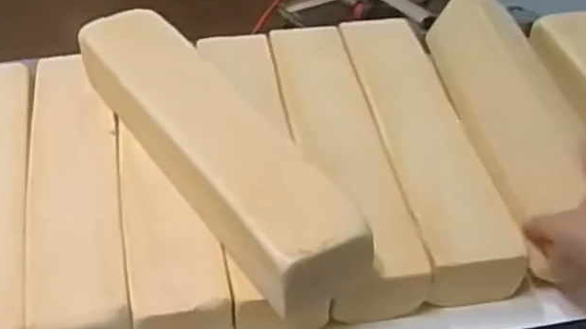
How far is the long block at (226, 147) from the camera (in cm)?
58.6
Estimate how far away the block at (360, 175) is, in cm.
66.5
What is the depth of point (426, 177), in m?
0.646
